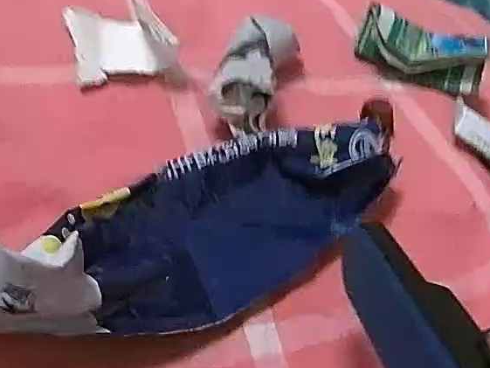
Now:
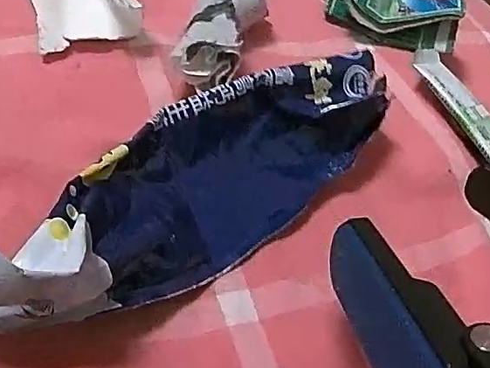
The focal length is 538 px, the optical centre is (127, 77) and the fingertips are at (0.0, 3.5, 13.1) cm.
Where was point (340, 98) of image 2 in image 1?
[345, 160]
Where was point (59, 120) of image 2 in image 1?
[95, 151]
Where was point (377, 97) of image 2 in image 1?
[384, 158]
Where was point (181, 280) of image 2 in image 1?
[200, 315]
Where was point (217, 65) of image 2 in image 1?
[251, 102]
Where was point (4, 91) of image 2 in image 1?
[40, 119]
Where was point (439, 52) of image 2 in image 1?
[464, 94]
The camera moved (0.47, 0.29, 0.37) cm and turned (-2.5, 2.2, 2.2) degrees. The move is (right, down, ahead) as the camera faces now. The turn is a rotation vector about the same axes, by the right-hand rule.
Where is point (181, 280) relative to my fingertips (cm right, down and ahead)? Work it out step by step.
Match in image 1: (200, 315)
Lens distortion: too large to triangulate
Estimated depth ≈ 13.1 cm
Right of the camera ≈ 1.4 cm
Down from the camera ≈ 5.2 cm
Offset = (right, down, depth) - fingertips = (1.4, 5.2, 13.1) - (0.0, 3.5, 13.1) = (1.4, 1.7, 0.0) cm
Between the fingers? maybe
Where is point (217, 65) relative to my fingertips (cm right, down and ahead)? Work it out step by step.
Match in image 1: (251, 102)
Lens distortion: too large to triangulate
Estimated depth ≈ 17.2 cm
Right of the camera = (x - centre x) × depth / focal length = (217 - 127) × 17.2 / 538 = 2.9 cm
Down from the camera = (y - centre y) × depth / focal length = (65 - 77) × 17.2 / 538 = -0.4 cm
Offset = (right, down, depth) - fingertips = (2.9, -0.4, 17.2) - (0.0, 3.5, 13.1) = (2.9, -3.9, 4.1) cm
Between the fingers? no
